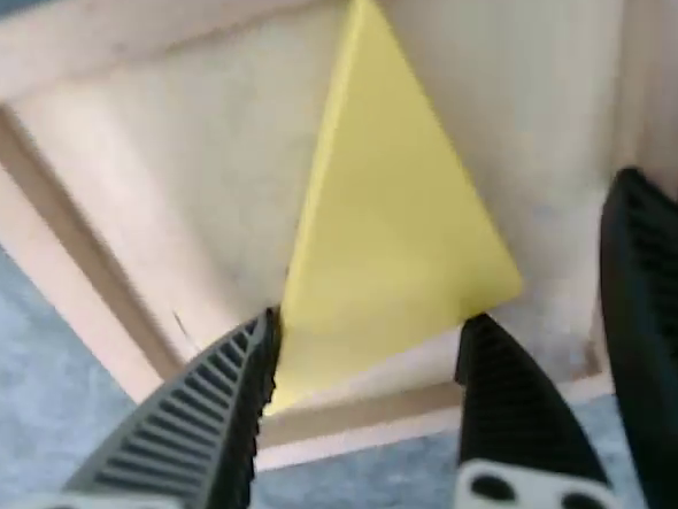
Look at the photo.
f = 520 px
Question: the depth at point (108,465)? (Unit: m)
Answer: About 0.080 m.

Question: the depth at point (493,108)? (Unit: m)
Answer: About 0.092 m.

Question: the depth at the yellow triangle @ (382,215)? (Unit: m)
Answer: About 0.099 m.

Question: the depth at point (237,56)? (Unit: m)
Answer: About 0.082 m.

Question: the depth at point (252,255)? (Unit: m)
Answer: About 0.107 m.

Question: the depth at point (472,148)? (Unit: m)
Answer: About 0.097 m.

